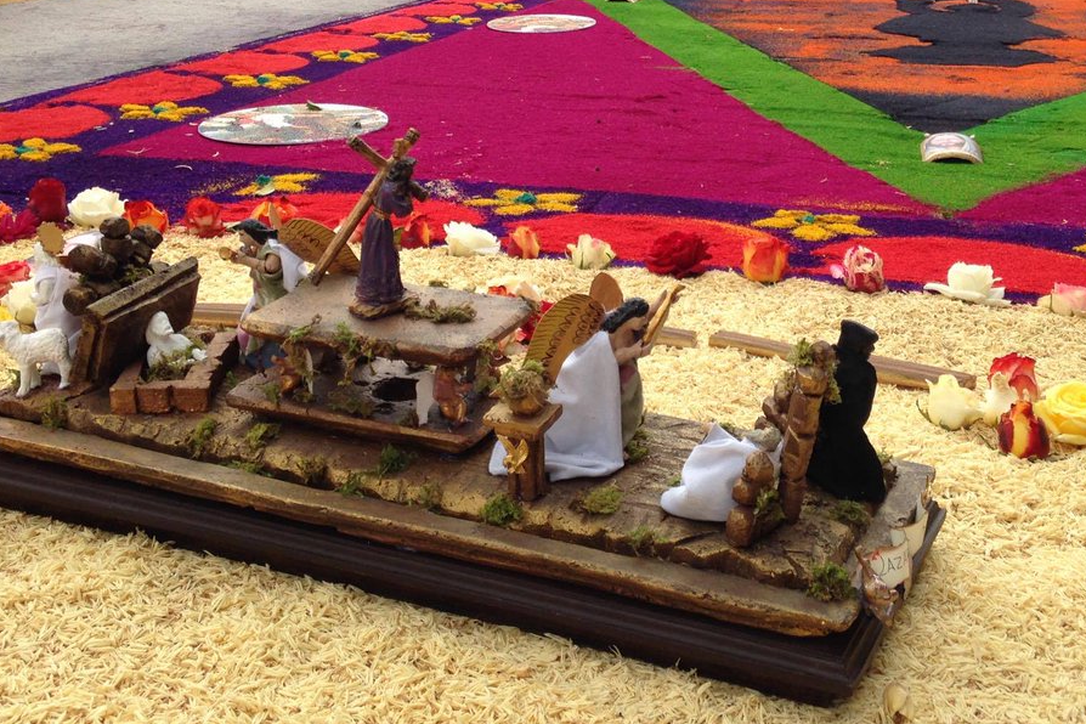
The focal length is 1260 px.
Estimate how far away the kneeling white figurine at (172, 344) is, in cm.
180.3
